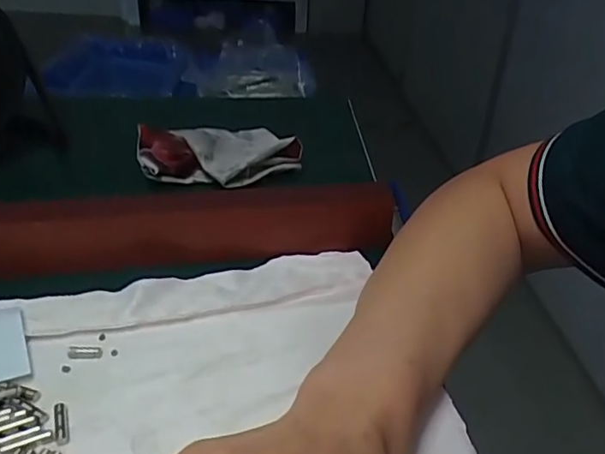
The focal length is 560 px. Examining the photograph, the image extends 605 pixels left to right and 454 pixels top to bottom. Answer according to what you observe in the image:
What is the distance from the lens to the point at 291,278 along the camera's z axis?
33.4cm

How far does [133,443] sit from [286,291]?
0.379 feet

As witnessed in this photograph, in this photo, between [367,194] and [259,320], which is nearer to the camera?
[259,320]

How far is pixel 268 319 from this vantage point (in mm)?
309

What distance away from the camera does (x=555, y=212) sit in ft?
0.909

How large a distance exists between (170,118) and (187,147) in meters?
0.178

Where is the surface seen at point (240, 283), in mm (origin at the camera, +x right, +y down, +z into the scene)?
(-38, 34, 338)

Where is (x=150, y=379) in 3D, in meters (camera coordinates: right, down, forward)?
(-0.074, 0.075, 0.277)

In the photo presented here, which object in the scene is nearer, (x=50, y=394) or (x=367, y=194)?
(x=50, y=394)

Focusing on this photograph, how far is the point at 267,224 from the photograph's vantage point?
13.78 inches

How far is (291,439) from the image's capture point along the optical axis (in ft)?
0.635

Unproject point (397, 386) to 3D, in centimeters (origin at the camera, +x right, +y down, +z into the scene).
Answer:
(3.9, 6.6, 22.8)

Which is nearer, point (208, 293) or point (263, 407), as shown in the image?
point (263, 407)

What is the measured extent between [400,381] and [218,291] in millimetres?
137

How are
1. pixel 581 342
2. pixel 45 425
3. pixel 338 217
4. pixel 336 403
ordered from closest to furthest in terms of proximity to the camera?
pixel 336 403, pixel 45 425, pixel 338 217, pixel 581 342

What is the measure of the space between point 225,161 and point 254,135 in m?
0.076

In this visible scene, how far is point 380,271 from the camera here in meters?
0.310

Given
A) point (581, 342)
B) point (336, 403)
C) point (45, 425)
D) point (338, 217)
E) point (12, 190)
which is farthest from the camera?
point (581, 342)

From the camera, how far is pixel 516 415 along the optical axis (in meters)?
0.601

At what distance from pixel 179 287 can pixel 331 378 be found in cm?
13.2

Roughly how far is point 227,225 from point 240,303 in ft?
0.176

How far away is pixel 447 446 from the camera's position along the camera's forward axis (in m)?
0.244

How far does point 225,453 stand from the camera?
0.178 metres
